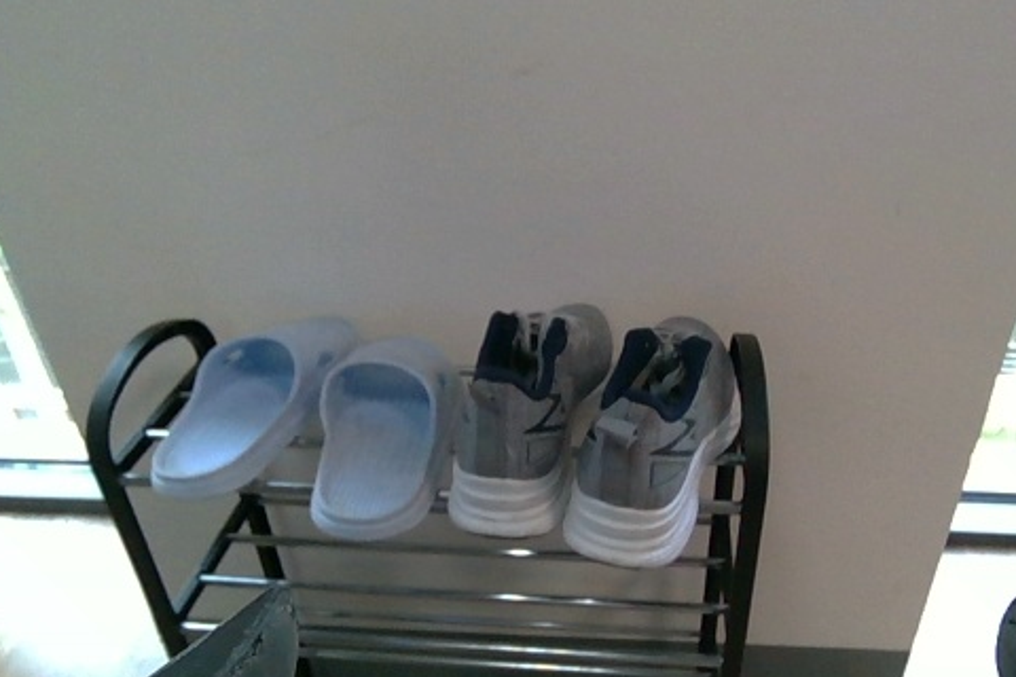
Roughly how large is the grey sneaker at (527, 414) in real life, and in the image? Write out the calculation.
Actual size ≈ 14.8 cm
Edges: (493, 533), (558, 310)
Size in the image = √((558 − 493)² + (533 − 310)²) = 232 px
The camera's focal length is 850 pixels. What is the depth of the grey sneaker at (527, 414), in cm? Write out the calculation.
Depth = focal length × actual size / size in the image = 850 × 14.8 / 232 = 54.2 cm
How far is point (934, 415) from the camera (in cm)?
65.1
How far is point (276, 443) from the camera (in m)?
0.558
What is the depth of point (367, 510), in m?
0.501
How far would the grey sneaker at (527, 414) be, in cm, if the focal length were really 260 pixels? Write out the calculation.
Depth = focal length × actual size / size in the image = 260 × 14.8 / 232 = 16.6 cm
